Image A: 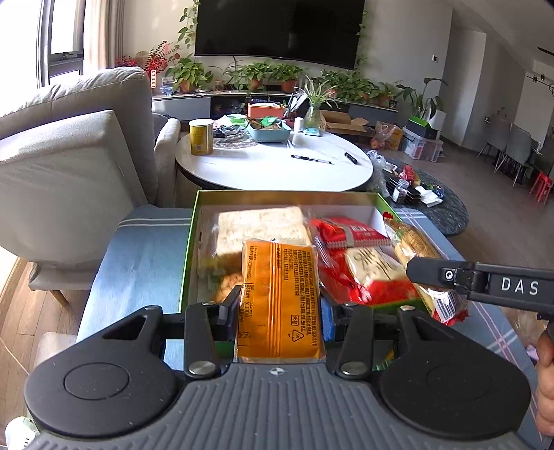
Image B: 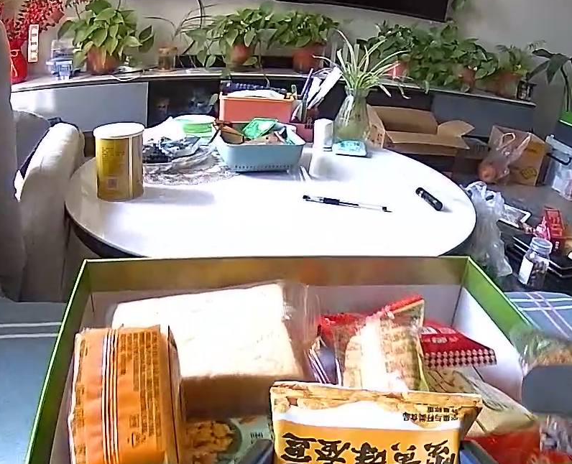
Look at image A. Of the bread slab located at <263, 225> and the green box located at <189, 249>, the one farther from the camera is the bread slab.
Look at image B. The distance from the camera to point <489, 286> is 345 millimetres.
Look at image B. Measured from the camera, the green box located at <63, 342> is 259 millimetres away.
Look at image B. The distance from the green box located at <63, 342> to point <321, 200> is 678 millimetres.
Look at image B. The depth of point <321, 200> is 906 millimetres.
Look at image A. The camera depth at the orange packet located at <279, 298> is 124 millimetres.
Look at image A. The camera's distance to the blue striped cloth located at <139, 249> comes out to 325 millimetres.
